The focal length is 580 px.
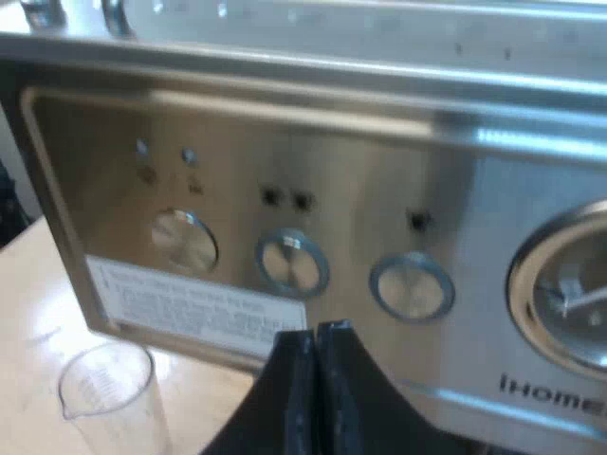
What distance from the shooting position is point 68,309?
53.4 cm

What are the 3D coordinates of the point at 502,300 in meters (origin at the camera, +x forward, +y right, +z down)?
(0.129, 0.042, 0.014)

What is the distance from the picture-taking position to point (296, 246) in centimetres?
14.0

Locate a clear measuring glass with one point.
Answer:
(106, 391)

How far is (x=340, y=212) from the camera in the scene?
0.426 ft

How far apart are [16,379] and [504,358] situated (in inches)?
17.52

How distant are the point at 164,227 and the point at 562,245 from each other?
3.77 inches

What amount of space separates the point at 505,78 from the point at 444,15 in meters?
0.032

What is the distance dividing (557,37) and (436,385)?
88 mm

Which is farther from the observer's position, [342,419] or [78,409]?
[78,409]

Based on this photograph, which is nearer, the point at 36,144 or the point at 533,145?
the point at 533,145

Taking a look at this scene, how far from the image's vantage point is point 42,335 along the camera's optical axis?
50.9cm

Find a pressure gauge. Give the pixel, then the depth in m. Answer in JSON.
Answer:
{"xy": [570, 293], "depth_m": 0.125}

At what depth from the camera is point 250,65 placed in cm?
11.9

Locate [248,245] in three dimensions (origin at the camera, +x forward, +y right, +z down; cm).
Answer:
(14.5, -1.6, 0.2)

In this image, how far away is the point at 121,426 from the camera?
317 mm

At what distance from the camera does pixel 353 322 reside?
0.149 meters

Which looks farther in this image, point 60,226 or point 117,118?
point 60,226

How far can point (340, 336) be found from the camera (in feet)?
0.356
